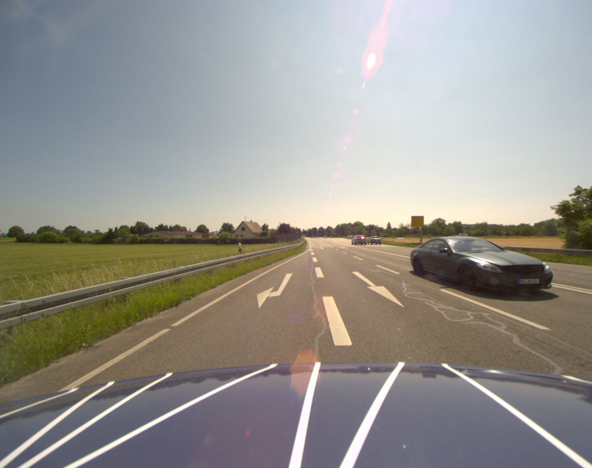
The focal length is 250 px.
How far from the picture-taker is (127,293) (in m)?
5.62

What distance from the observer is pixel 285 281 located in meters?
9.32

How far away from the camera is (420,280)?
858 centimetres

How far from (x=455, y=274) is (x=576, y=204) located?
19191 millimetres

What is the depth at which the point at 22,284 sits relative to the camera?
1541cm

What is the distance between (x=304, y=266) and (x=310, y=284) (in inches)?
193

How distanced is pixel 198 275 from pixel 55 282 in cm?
1216

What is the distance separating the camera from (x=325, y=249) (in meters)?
28.9

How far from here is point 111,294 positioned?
5133 millimetres

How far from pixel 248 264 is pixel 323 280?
418cm

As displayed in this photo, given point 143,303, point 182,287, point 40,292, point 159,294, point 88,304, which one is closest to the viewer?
point 88,304

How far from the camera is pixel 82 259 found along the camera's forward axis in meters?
30.1

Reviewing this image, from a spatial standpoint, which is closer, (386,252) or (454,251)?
(454,251)

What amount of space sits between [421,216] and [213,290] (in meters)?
40.4

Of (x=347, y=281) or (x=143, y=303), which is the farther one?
(x=347, y=281)

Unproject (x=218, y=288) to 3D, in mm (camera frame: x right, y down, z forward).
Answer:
(-2520, 1824, 8463)

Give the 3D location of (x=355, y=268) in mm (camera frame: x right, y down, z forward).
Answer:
(3107, 1750, 12273)

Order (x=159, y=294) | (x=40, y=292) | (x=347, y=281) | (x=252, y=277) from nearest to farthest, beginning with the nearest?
(x=159, y=294) < (x=347, y=281) < (x=252, y=277) < (x=40, y=292)

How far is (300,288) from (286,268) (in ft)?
17.0

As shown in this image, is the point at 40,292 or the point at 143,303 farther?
the point at 40,292

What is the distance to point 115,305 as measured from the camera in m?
5.24

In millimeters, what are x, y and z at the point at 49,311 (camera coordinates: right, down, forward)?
(-3668, 1166, 4056)

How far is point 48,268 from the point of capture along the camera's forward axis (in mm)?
22568
